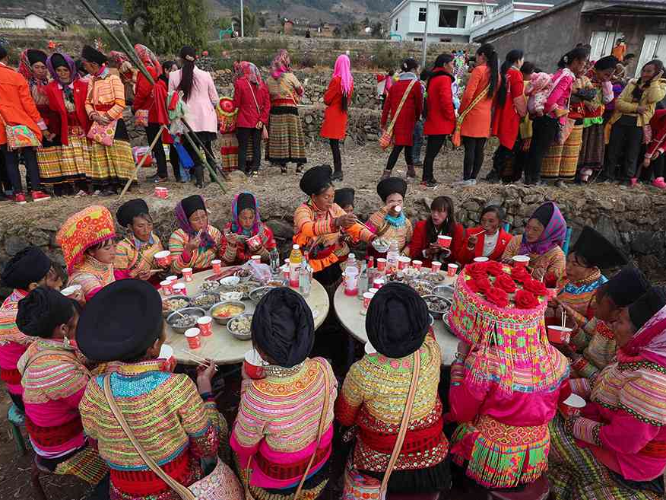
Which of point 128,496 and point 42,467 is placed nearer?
point 128,496

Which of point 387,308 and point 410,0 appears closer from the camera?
point 387,308

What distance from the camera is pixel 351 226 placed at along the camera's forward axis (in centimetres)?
392

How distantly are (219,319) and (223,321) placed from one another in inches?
1.5

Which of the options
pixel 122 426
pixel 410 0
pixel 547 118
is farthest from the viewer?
pixel 410 0

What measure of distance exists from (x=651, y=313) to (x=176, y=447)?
2542 millimetres

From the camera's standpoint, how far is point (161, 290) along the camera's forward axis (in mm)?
3265

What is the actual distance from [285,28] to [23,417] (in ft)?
115

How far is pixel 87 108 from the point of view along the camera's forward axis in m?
5.25

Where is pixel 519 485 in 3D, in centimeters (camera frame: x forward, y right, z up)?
(220, 108, -137)

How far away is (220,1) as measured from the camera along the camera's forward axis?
2584 inches

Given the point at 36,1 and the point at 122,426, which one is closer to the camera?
the point at 122,426

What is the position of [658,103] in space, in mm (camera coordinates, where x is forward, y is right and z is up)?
(6596, 5562, 2498)

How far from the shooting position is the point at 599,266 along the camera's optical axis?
3.05 metres

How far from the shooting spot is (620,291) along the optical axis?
237 centimetres

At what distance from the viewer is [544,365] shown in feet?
6.76

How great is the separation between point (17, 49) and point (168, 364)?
2139 centimetres

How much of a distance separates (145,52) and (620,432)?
7.68 metres

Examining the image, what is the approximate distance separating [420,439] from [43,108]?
6700mm

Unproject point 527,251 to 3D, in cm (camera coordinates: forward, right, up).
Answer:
(400, 203, -2)

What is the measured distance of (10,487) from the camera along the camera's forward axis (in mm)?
2798

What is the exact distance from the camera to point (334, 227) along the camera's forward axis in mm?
4019

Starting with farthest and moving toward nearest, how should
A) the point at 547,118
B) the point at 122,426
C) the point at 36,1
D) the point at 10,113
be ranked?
the point at 36,1, the point at 547,118, the point at 10,113, the point at 122,426
